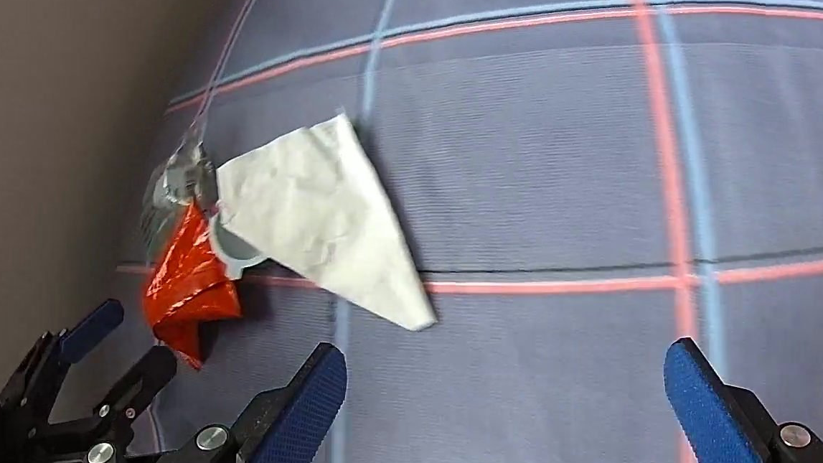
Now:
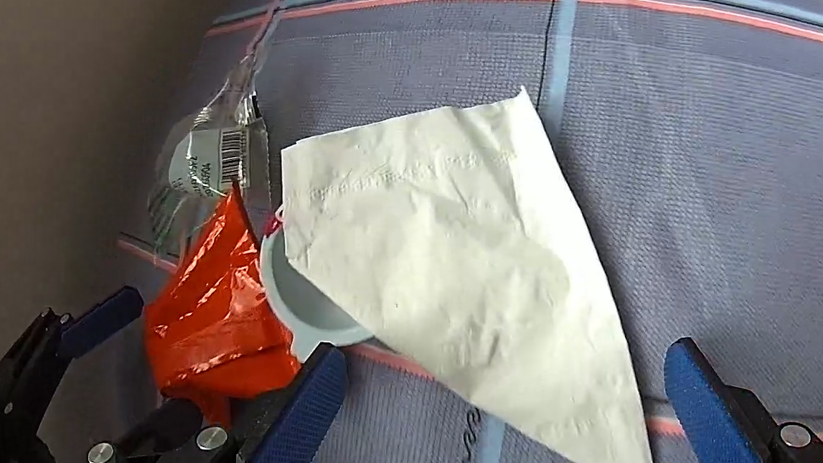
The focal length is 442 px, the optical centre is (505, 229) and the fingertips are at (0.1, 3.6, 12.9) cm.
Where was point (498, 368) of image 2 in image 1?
[332, 262]
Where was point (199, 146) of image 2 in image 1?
[171, 179]
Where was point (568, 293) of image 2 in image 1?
[368, 216]
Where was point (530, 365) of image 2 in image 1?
[349, 258]
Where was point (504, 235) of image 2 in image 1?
[333, 191]
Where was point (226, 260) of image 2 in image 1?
[191, 239]
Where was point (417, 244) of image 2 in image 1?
[288, 204]
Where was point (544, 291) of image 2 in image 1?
[355, 217]
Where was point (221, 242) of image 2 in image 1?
[187, 229]
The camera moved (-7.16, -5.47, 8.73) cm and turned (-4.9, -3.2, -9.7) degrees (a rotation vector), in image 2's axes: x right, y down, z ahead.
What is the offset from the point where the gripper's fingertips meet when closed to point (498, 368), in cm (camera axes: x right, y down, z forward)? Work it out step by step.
Match in image 1: (332, 262)
Lens distortion: small
Without the rotation = (332, 262) rotated by (4.9, 3.2, 9.7) degrees = (360, 197)
Parallax in y = 197 − 368 = -171 px
Pixels from centre = 197 − 229 = -32 px
Depth = (focal length × move down − pixels from centre × move ahead) ÷ parallax = (442 × (-5.47) − (-32) × 8.73) ÷ (-171) = (-2417.74 − (-279.36)) ÷ (-171) = -2138.38 ÷ (-171) = 12.5 cm
Right of the camera ≈ -0.2 cm
Down from the camera ≈ 4.1 cm
From the fingertips = (right, down, depth) − fingertips = (-0.2, 4.1, 12.5) − (0.1, 3.6, 12.9) = (-0.3, 0.5, -0.4) cm
Between the fingers? yes
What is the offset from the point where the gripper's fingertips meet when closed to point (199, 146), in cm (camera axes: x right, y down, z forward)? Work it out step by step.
Match in image 1: (171, 179)
Lens distortion: too large to triangulate
Estimated depth ≈ 14.9 cm
Right of the camera ≈ -12.7 cm
Down from the camera ≈ -3.4 cm
From the fingertips = (right, down, depth) − fingertips = (-12.7, -3.4, 14.9) − (0.1, 3.6, 12.9) = (-12.8, -7.0, 2.0) cm
Between the fingers? no
